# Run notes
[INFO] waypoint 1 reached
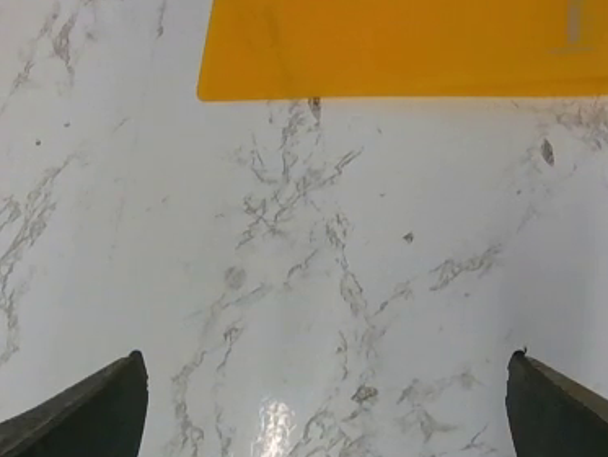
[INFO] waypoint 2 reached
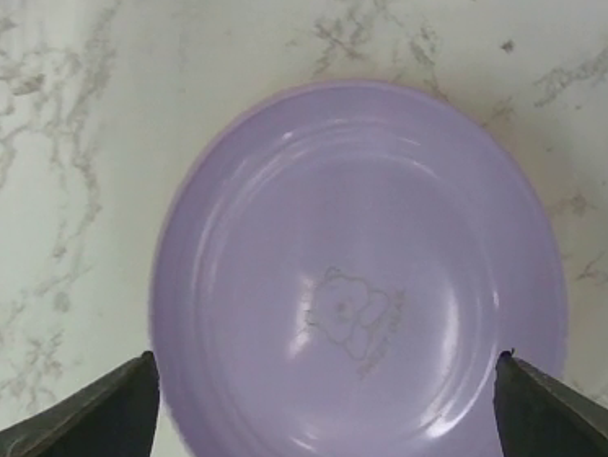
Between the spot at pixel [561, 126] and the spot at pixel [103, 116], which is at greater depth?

The spot at pixel [103, 116].

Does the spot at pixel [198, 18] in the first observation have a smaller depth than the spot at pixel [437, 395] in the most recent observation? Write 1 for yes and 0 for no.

0

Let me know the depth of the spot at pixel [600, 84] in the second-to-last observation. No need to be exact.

31 centimetres.

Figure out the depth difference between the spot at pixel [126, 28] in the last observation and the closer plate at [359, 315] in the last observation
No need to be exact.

7 centimetres.

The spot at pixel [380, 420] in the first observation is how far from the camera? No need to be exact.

30 centimetres.

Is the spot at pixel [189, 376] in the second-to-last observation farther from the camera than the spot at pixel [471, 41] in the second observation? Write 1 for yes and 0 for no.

1

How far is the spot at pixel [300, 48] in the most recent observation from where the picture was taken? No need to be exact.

33 centimetres.

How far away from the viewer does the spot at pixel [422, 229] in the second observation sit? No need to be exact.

29 centimetres.

